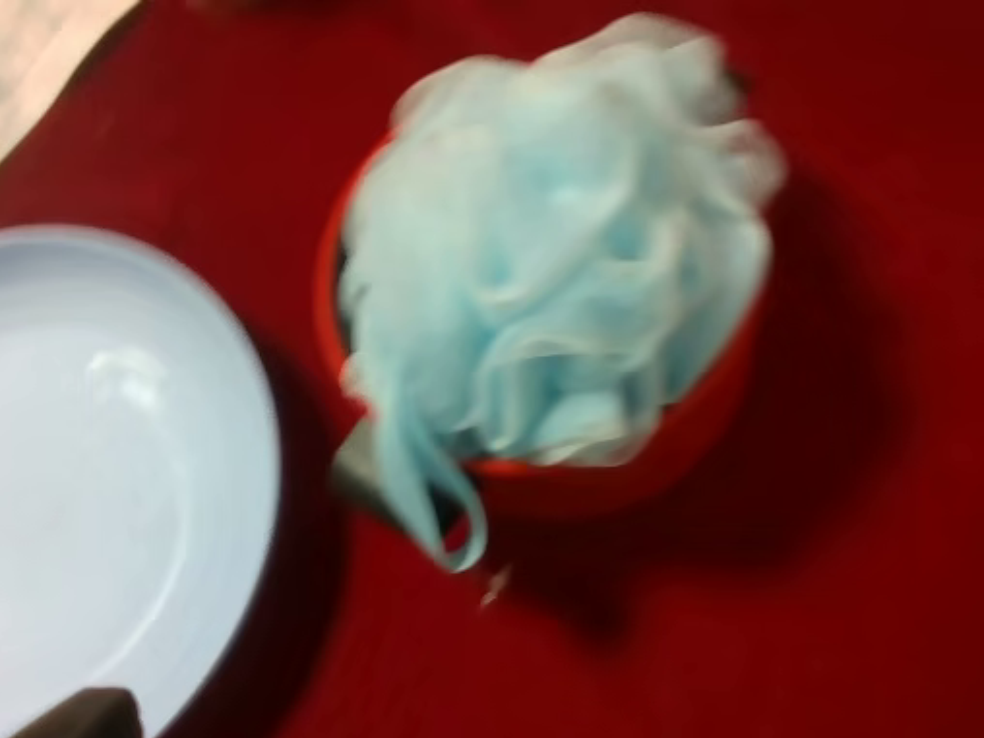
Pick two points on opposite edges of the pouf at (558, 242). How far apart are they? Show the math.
Actual size ≈ 14.0 cm
Endpoints: (355, 388), (730, 120)
Size in pixels = √((730 - 355)² + (388 - 120)²) = 461 px
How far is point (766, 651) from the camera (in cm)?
38.9
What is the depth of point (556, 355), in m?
0.327
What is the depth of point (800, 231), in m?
0.435
